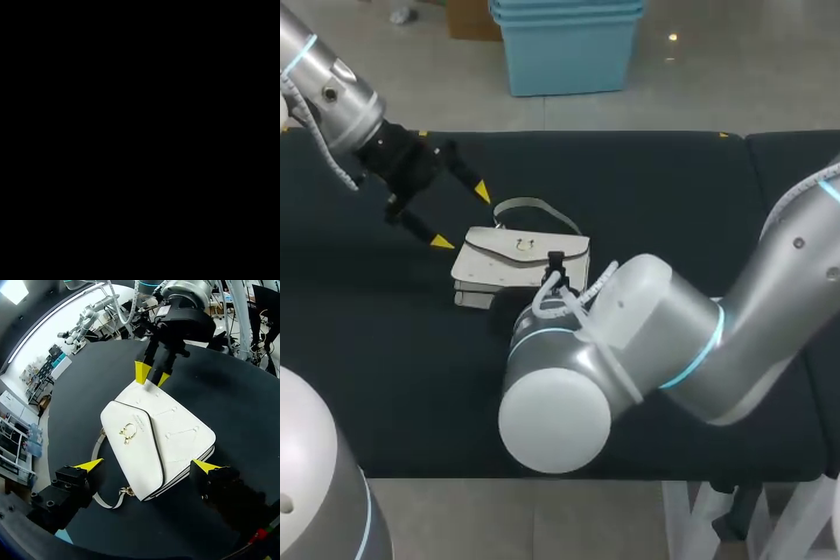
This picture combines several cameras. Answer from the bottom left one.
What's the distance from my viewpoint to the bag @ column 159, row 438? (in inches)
6.7 inches
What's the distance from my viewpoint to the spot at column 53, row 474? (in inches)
13.4 inches
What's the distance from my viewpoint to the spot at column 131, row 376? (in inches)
15.2 inches
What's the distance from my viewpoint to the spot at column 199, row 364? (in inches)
10.9 inches
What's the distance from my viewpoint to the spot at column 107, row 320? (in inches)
145.1 inches
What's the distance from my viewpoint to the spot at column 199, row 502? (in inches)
5.5 inches
